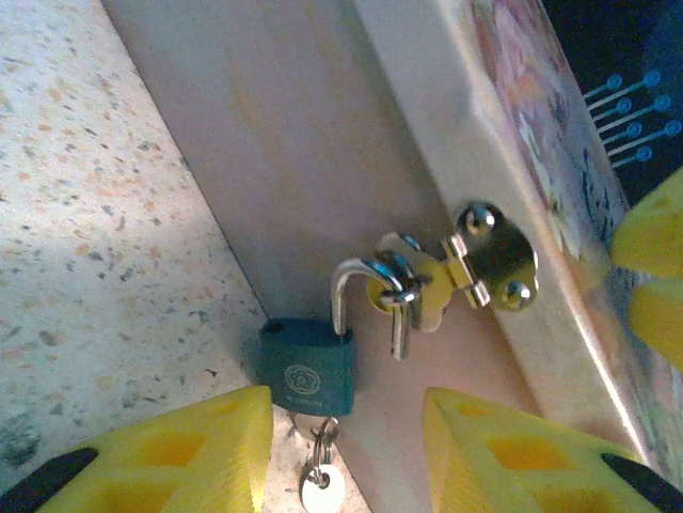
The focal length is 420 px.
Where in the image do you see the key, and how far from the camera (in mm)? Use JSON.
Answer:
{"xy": [317, 490], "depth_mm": 125}

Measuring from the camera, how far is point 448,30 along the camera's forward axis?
73mm

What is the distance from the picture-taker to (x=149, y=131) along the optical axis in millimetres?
121

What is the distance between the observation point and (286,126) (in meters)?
0.102

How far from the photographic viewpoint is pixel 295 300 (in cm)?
12.1

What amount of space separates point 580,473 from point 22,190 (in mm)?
120

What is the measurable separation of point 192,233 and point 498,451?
9.6cm

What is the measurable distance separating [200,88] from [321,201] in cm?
4.7

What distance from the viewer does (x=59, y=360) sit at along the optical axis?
88 millimetres

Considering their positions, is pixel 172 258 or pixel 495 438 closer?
pixel 495 438

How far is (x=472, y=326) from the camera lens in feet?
0.312

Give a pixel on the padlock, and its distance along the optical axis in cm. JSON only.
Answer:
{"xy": [310, 370], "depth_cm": 10.7}

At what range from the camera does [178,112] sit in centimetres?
12.1

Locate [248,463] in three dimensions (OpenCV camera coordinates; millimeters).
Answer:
(-17, 37, 74)

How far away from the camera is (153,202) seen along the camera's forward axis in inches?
4.52

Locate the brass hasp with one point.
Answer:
[493,254]

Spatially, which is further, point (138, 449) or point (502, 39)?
point (502, 39)

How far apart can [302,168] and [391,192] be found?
0.025m

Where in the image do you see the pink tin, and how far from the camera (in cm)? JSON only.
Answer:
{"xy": [288, 160], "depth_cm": 10.6}

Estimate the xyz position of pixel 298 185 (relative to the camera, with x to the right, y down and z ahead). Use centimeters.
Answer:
(-1.1, -1.8, 10.7)

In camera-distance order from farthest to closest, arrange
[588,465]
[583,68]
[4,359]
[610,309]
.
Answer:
[583,68] > [610,309] > [4,359] > [588,465]
